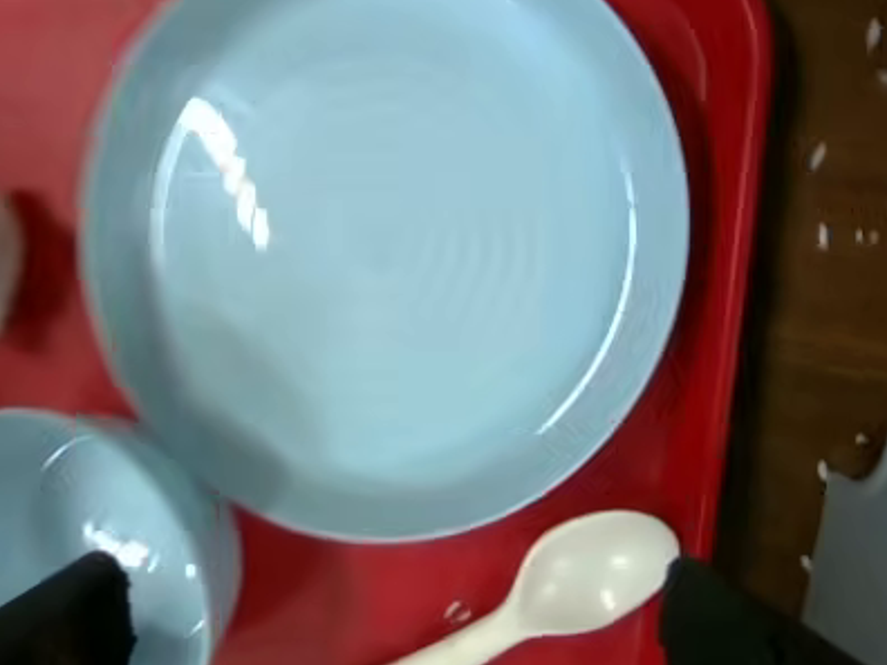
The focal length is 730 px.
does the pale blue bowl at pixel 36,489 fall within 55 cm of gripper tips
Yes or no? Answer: Yes
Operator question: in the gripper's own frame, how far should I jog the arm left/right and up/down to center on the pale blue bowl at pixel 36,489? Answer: Left by 13.6 cm; down by 10.1 cm
